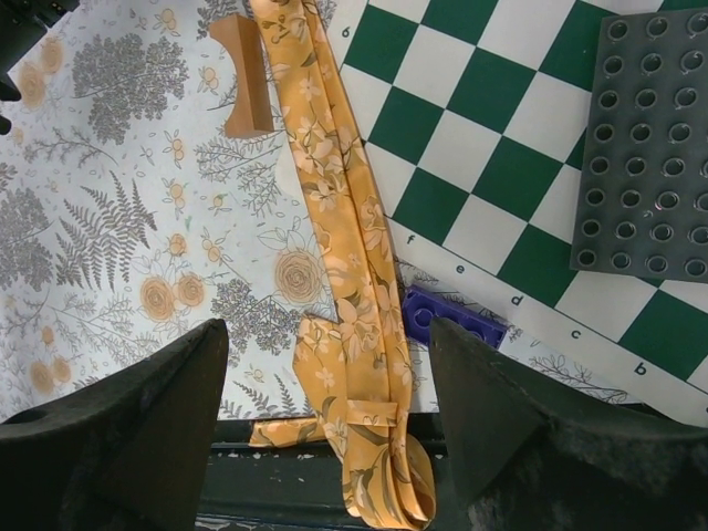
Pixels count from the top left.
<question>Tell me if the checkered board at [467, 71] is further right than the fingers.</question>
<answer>yes</answer>
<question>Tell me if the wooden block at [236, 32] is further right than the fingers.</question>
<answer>no</answer>
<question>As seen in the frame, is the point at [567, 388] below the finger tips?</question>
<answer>yes</answer>
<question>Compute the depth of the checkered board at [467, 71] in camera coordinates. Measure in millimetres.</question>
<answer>275</answer>
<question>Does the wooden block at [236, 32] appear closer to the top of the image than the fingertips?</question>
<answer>yes</answer>
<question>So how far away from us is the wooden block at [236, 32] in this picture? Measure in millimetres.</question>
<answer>311</answer>
